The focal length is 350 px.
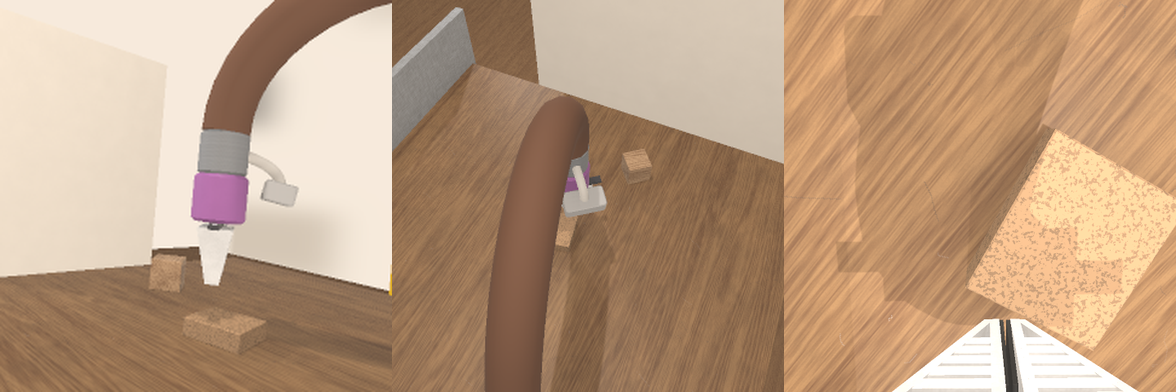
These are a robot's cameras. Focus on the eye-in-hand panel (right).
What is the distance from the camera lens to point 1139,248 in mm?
137

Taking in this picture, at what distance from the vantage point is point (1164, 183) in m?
0.154

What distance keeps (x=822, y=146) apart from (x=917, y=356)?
0.351ft

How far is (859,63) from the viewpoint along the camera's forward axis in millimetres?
145

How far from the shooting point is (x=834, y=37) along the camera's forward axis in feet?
0.468

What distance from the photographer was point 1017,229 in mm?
136

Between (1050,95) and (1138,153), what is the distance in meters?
0.047

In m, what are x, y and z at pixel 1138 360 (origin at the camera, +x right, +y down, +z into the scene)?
(0.078, 0.082, 0.170)

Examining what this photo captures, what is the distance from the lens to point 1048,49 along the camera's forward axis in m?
0.143

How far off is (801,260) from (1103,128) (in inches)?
5.77

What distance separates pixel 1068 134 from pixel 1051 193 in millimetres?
32

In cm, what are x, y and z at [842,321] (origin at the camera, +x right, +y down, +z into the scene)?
(-6.5, 5.9, 16.6)

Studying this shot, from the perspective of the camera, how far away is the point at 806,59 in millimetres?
144

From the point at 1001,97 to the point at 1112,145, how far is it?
53 mm

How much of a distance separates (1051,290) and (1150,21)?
117 millimetres

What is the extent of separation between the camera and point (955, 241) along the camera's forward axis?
159mm

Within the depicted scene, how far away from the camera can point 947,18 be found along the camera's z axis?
0.141 meters

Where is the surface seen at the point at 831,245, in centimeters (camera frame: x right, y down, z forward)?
(-6.7, 2.2, 15.9)
